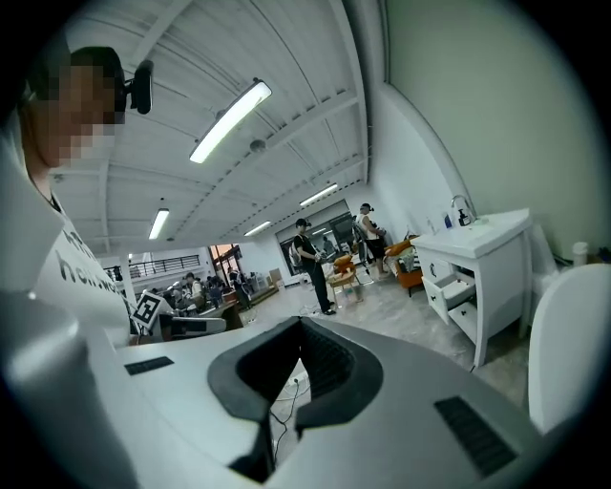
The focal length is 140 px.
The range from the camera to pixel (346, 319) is 1.84 meters.
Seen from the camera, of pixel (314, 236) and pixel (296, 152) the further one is pixel (314, 236).
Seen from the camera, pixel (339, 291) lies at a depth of 3.14 meters.
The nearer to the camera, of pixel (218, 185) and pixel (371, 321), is pixel (371, 321).
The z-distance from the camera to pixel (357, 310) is 1.94 meters.
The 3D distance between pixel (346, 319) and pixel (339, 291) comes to 1.32 meters.
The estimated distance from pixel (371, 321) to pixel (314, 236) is 3.52 meters.
